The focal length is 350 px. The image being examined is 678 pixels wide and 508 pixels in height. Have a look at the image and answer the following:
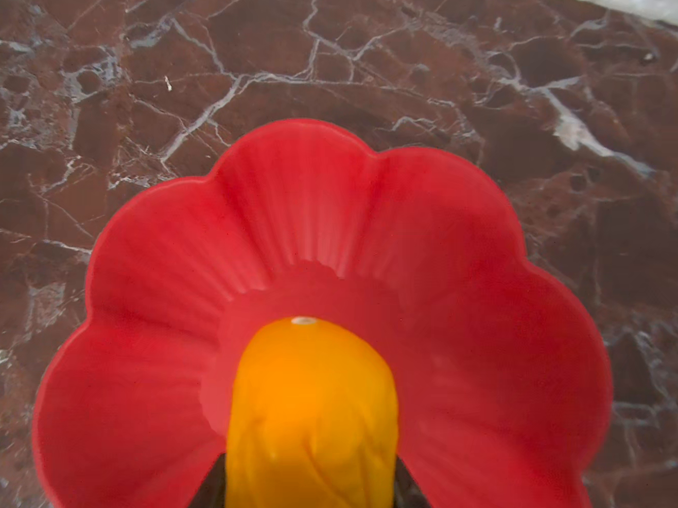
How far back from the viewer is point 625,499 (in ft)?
0.659

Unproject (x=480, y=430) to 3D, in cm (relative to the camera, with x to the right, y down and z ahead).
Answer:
(7.2, 8.6, 18.5)

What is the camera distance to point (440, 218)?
0.193 metres

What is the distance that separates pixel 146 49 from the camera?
25.2cm

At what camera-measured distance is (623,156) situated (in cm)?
25.2

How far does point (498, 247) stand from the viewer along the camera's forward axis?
0.600 feet

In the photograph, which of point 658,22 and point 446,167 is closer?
point 446,167

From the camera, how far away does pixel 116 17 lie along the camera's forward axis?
257 mm

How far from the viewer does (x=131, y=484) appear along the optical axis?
15.5 centimetres

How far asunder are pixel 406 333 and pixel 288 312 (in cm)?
7.2

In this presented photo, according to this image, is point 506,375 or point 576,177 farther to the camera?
point 576,177

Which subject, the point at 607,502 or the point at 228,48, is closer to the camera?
the point at 607,502

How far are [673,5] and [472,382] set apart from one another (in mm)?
304

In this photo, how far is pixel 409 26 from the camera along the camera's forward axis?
0.268 metres

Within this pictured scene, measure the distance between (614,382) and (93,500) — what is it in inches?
11.01

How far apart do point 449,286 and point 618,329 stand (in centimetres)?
10.9

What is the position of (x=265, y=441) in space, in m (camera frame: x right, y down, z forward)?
(-0.015, 0.036, 0.069)

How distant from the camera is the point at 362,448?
71 mm

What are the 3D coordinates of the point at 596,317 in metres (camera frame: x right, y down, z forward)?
(0.152, 0.036, 0.224)

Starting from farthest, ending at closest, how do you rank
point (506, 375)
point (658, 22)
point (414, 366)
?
point (658, 22), point (414, 366), point (506, 375)

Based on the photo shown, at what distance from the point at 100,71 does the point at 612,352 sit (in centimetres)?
38.1

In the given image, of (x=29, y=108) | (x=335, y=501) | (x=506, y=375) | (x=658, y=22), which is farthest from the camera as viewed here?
(x=658, y=22)

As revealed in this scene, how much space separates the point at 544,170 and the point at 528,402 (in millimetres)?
143
